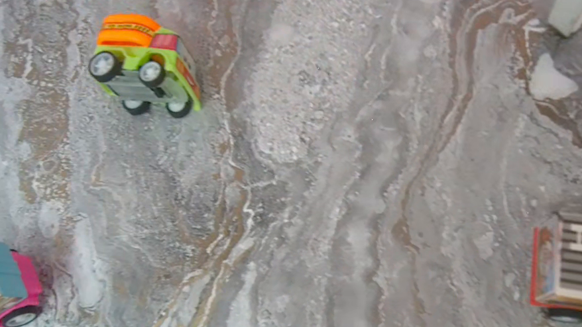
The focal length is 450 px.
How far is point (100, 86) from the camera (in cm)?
22.7
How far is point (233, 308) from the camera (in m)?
0.190
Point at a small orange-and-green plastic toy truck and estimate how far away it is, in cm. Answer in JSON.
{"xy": [142, 71], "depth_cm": 19.2}
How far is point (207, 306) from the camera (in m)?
0.192
